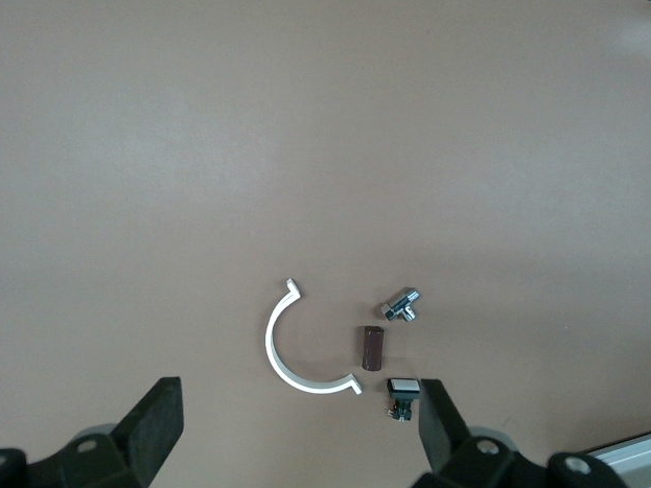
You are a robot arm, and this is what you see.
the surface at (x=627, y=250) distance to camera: 60.9 centimeters.
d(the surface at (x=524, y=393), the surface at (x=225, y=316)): 48.0 centimeters.
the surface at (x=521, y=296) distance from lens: 61.1 centimeters.
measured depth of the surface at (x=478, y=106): 57.9 centimeters.
